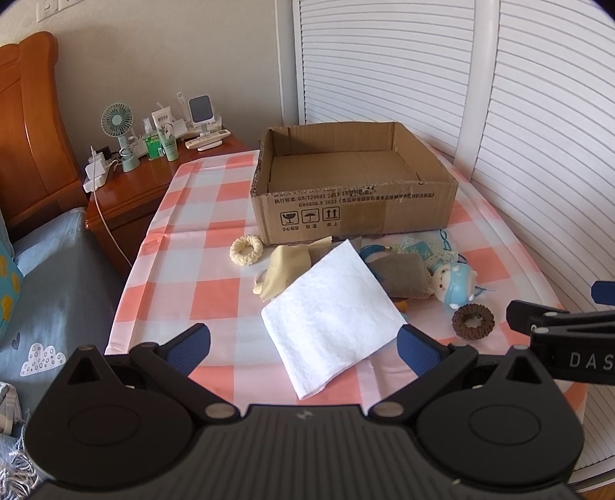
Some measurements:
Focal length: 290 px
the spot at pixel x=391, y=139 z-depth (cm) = 51.6
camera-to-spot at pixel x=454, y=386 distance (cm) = 7.2
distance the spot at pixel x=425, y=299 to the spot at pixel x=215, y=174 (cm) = 43.6
